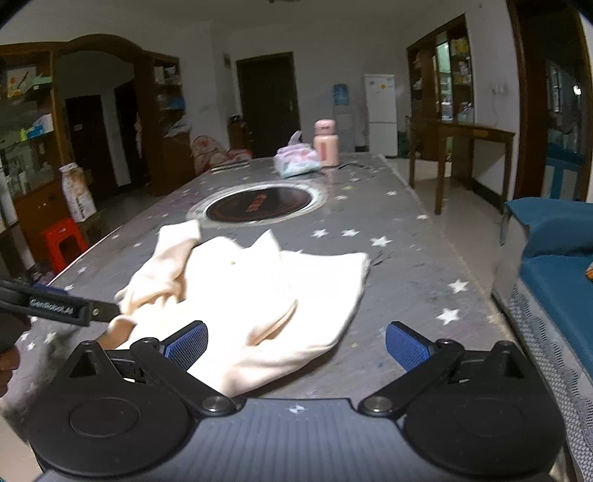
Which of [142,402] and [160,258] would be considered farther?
[160,258]

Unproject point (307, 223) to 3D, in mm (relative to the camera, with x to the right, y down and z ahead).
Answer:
(16, -40, 377)

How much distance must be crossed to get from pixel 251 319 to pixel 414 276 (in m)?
0.179

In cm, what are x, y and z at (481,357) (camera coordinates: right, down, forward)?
(7.7, 4.6, 6.7)

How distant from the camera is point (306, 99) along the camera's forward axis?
9.557 feet

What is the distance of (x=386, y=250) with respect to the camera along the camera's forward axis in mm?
288

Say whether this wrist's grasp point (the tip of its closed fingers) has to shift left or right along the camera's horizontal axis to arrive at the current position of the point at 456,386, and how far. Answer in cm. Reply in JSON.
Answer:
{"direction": "right", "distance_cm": 4.8}

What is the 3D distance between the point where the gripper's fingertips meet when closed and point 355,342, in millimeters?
76

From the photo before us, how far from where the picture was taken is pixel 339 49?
96.44 inches

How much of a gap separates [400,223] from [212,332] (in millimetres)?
318

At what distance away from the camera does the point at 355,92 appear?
2.778m

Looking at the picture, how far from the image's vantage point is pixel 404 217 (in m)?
0.370

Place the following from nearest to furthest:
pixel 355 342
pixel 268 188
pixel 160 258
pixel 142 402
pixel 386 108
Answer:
pixel 142 402 < pixel 355 342 < pixel 160 258 < pixel 268 188 < pixel 386 108

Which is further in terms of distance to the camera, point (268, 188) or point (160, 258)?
point (268, 188)

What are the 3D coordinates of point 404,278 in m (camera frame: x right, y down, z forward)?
(0.118, 0.033, 0.235)

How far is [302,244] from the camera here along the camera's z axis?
12.56 inches

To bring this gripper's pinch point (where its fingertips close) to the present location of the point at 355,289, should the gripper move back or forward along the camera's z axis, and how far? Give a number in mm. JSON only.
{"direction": "forward", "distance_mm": 90}

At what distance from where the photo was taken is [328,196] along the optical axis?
0.487m

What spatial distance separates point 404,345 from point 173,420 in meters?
0.104

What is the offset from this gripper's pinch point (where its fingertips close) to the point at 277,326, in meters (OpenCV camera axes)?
(-0.018, 0.027, 0.054)

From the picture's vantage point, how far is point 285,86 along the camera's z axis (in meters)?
2.819

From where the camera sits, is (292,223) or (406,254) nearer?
(406,254)

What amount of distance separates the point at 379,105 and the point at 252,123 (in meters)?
1.826

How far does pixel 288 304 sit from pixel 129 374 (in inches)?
5.85

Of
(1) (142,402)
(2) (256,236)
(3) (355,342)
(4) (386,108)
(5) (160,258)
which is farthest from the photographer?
(4) (386,108)

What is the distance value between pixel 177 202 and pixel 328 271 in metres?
0.524

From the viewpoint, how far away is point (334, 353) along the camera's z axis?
0.168 m
